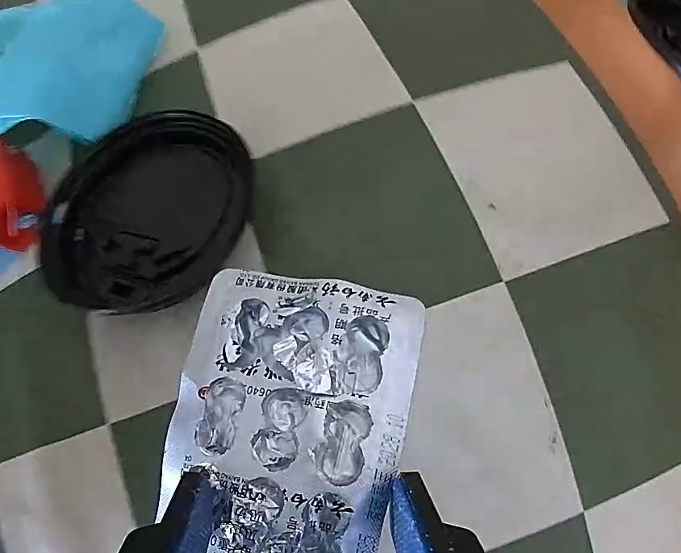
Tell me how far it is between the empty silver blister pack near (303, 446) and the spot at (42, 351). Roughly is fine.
That's roughly 11 cm.

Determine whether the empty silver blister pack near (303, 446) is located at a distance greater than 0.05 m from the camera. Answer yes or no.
yes

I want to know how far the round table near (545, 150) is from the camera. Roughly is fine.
Maybe 15 cm.

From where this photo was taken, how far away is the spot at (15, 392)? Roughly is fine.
Close to 15 cm.

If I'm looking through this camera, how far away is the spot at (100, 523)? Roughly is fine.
I'd say 13 cm.

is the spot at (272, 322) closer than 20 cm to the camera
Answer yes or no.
yes

